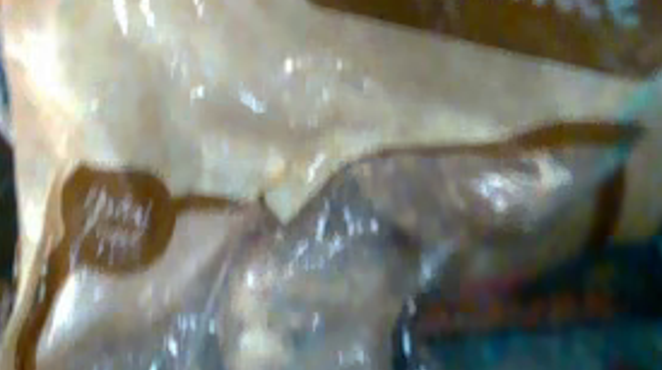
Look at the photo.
1. As seen in the photo, which lies farther from the camera: the point at x=631, y=347 or the point at x=246, y=152? Answer in a sentence.
Of the point at x=631, y=347 and the point at x=246, y=152, the camera is farther from the point at x=631, y=347.
2. Can you see whether the point at x=343, y=200 or the point at x=306, y=32 is farther from the camera? Answer in a sentence.
Looking at the point at x=343, y=200 and the point at x=306, y=32, the one further back is the point at x=343, y=200.
3. Range to the point at x=504, y=241? Tell me briefly.
The point at x=504, y=241 sits 15.6 cm from the camera.
4. Checking: how far is the point at x=184, y=178 from my camera right now? Answer in a sentence.
The photo places the point at x=184, y=178 at a depth of 13.6 cm.
5. depth from camera for the point at x=278, y=104
Answer in a sentence.
Measured from the camera, the point at x=278, y=104 is 12.8 cm away.
